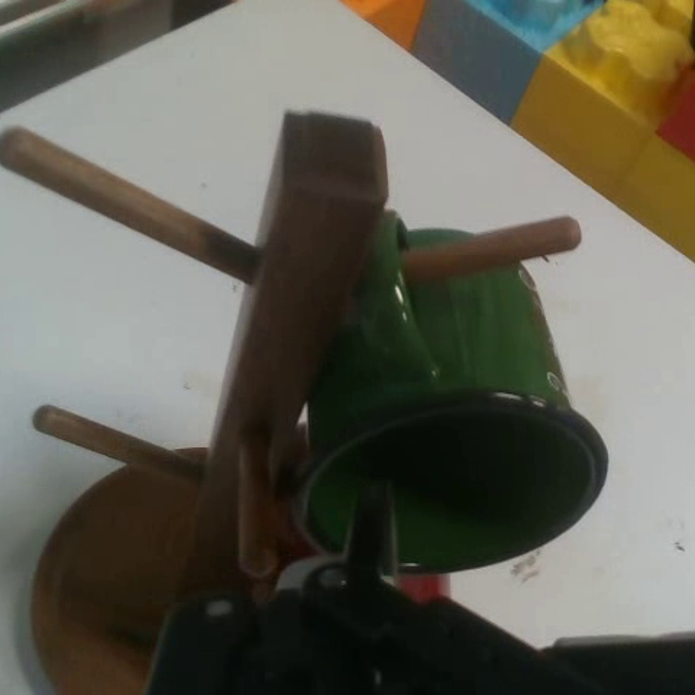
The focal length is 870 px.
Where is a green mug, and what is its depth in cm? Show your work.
Pixel: (440, 398)
Edge pixels: (321, 371), (604, 446)
Span in pixels = √((604 - 321)² + (446 - 371)²) = 293 px
Actual span ≈ 8.2 cm
Distance from the camera = focal length · actual span / span in pixels = 870 · 8.2 / 293 = 24.3 cm
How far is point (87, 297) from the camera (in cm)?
50.9
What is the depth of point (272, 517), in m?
0.24
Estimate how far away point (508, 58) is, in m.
0.99
